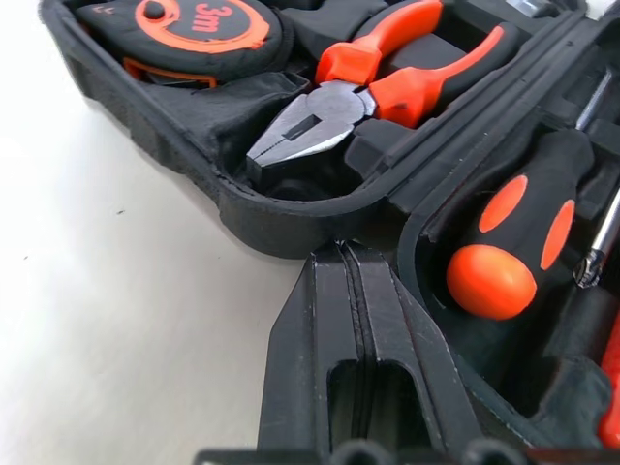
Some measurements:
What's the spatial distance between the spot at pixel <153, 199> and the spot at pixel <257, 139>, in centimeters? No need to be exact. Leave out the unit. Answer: 4
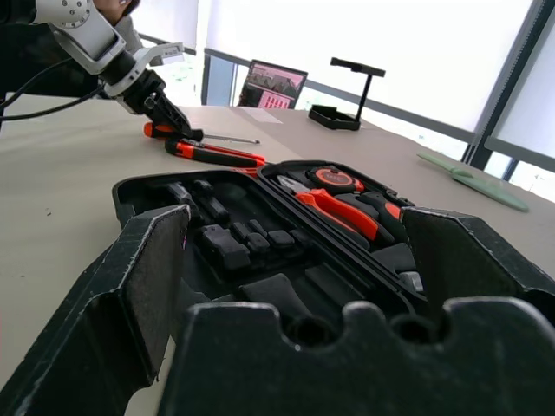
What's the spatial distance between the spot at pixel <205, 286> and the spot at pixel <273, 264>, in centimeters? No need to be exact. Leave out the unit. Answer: 5
